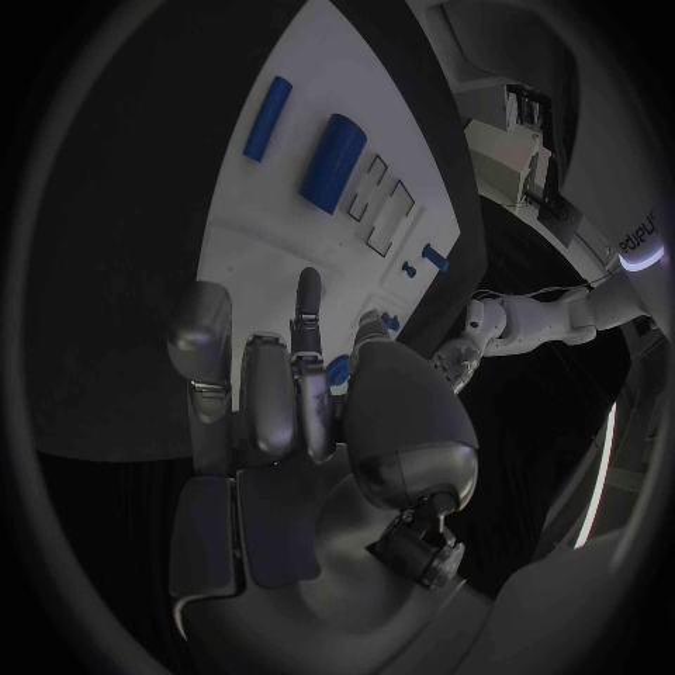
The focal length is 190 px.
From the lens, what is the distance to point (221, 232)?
0.12 m

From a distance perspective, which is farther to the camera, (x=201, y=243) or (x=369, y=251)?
(x=369, y=251)

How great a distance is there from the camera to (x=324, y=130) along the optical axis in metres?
0.12

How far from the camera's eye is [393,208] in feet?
0.60

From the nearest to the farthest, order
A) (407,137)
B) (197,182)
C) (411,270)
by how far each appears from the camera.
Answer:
(197,182)
(407,137)
(411,270)

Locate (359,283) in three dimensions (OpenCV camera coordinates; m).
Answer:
(0.035, -0.058, 0.249)

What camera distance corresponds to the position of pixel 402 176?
183mm

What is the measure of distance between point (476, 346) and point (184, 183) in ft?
1.74

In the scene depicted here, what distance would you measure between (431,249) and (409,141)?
14.1cm

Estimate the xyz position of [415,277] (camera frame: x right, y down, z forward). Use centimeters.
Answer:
(14.4, -8.3, 30.8)

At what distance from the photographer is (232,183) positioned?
0.368 feet

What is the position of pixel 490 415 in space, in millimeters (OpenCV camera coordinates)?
(837, 337, 774)

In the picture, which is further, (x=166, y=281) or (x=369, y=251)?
(x=369, y=251)

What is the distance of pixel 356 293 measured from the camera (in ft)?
0.84

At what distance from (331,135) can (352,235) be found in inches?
3.83

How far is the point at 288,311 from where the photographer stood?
0.649ft

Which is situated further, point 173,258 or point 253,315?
point 253,315

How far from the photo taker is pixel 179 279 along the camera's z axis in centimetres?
12.9

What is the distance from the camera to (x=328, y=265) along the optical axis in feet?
0.67

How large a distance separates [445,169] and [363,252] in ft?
0.56

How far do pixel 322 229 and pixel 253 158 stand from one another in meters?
0.09

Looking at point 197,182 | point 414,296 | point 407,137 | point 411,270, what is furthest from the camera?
point 414,296

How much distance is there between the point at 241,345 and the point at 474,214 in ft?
1.58
